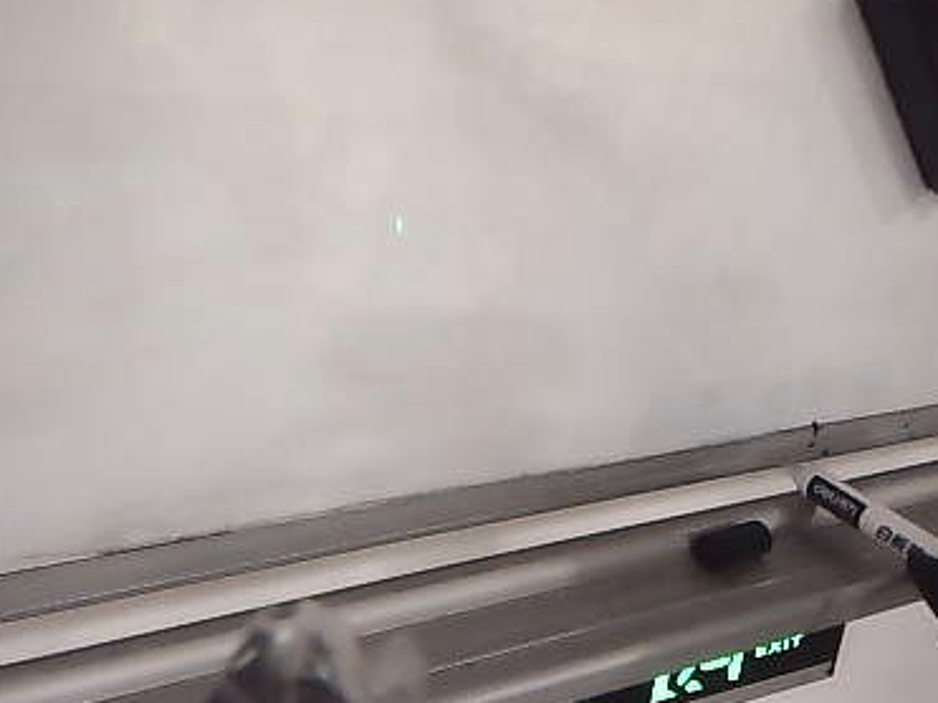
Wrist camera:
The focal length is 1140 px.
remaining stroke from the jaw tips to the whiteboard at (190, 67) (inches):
9.7
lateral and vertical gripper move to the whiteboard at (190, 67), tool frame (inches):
left 2.0; down 1.8
